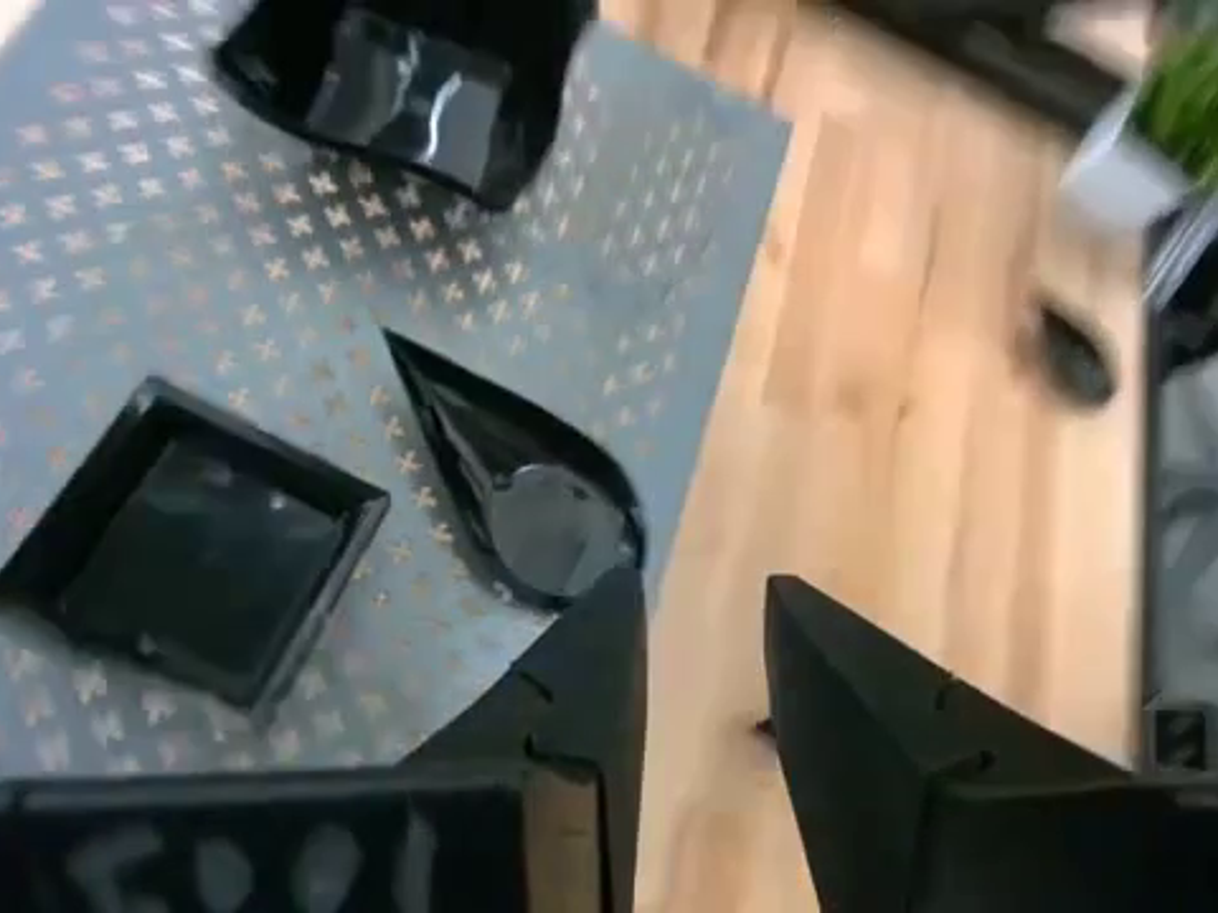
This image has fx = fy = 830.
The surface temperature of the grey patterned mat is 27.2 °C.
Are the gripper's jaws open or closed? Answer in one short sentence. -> The gripper's jaws are open.
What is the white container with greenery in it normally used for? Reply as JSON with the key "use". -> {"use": "holding a plant"}
Grasp planning: width of the square plate at (181, 543)? Measure in centimetres. Leave out the unit. -> 6.3
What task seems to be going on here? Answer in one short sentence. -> The gripper seems to be picking up or arranging black dishes on a patterned mat.
What's the depth to the teardrop plate at (511, 483)? Measure in centimetres. Leave out the unit. -> 23.1
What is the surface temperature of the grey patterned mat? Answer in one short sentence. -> The mat's surface temperature is 27.2 °C.
